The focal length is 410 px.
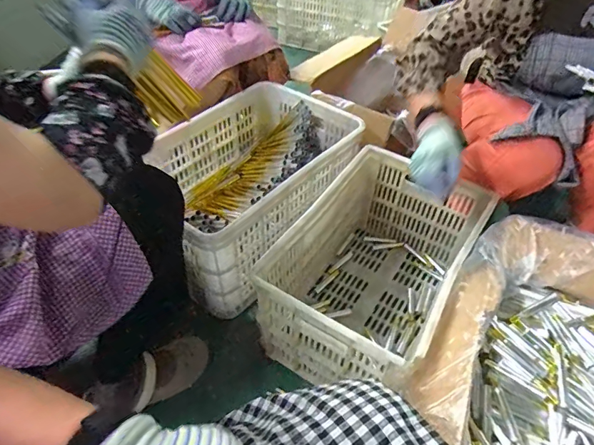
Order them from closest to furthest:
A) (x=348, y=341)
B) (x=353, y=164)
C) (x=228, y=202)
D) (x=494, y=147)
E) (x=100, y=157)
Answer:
(x=100, y=157), (x=348, y=341), (x=494, y=147), (x=353, y=164), (x=228, y=202)

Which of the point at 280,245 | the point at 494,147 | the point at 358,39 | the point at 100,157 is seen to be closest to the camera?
the point at 100,157

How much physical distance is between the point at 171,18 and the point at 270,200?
0.596 meters

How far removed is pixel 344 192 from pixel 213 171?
391 mm

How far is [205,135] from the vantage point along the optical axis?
104.6 centimetres

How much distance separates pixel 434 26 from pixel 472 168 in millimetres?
294

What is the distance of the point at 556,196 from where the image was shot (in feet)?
3.395

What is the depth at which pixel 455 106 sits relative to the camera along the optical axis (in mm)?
1055

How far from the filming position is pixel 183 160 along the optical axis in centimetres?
103.7

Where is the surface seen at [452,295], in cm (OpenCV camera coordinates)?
(26.7, 12.6, 71.3)

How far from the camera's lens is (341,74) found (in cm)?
127.1

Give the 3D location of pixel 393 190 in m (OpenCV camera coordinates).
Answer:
(0.239, -0.080, 1.025)

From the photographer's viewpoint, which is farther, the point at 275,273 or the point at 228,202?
the point at 228,202

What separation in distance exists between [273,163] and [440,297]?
549mm

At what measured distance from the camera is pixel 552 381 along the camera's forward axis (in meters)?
0.593

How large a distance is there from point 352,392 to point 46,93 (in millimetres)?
616

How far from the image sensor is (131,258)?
0.616 m

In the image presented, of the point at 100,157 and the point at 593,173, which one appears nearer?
the point at 100,157

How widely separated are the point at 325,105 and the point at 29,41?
0.655 metres

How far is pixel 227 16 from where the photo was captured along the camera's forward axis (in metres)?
1.130

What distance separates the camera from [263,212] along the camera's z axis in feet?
2.717

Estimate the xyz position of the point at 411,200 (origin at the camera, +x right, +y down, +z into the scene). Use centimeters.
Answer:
(28.3, -5.6, 102.4)

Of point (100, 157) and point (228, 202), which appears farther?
point (228, 202)
